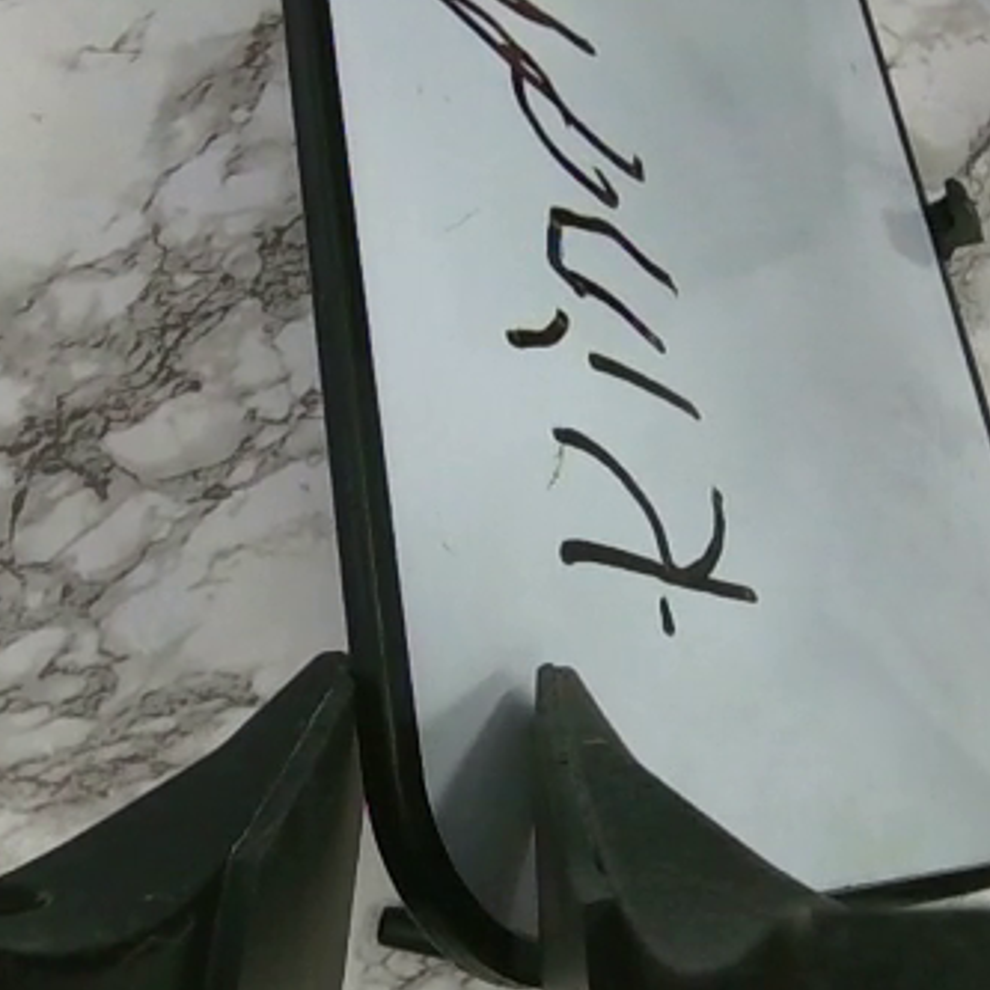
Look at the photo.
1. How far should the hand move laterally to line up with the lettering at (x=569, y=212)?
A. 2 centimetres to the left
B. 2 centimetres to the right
B. 2 centimetres to the right
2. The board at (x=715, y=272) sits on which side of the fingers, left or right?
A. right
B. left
A. right
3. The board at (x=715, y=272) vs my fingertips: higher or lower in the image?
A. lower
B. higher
B. higher
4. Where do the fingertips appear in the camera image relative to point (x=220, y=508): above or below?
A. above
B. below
B. below
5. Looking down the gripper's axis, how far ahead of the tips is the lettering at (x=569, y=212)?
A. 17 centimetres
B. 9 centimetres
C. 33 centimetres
B. 9 centimetres
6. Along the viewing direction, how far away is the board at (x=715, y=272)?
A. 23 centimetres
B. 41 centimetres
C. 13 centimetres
A. 23 centimetres
